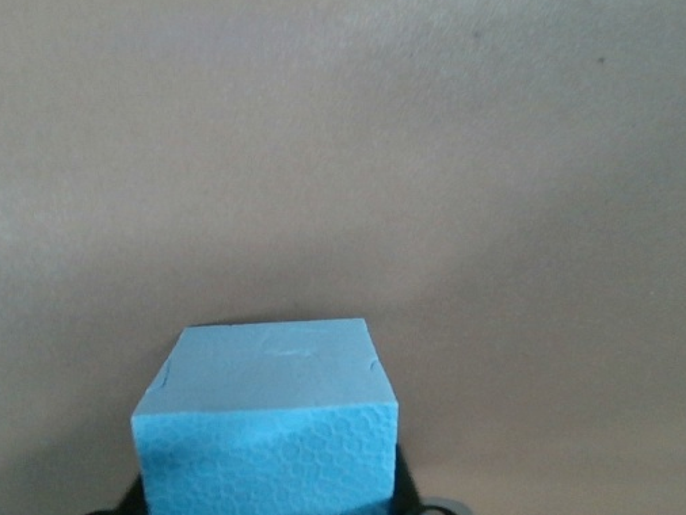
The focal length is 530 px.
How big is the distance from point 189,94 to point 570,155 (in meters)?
0.118

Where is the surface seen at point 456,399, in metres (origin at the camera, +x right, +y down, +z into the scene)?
(0.039, 0.049, 0.181)

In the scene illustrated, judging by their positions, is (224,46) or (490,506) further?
(490,506)

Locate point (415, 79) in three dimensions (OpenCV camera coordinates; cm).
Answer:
(2.1, -5.3, 16.0)

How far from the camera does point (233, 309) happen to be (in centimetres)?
16.7

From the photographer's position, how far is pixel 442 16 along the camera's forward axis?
15.7cm

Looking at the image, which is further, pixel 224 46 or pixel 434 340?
pixel 434 340

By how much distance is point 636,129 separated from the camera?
0.555ft

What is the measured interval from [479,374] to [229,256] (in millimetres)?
93

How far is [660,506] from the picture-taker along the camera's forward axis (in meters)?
0.197

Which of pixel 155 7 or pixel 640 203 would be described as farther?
pixel 640 203

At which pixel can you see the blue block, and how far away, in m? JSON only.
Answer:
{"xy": [265, 472], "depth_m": 0.117}

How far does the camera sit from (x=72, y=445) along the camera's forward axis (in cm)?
17.0

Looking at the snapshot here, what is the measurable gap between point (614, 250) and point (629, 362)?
0.041 metres

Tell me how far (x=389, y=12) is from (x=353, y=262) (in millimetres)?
75

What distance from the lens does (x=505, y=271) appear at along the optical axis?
174mm

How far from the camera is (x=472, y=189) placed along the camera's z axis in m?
0.168

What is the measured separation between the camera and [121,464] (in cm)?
17.3
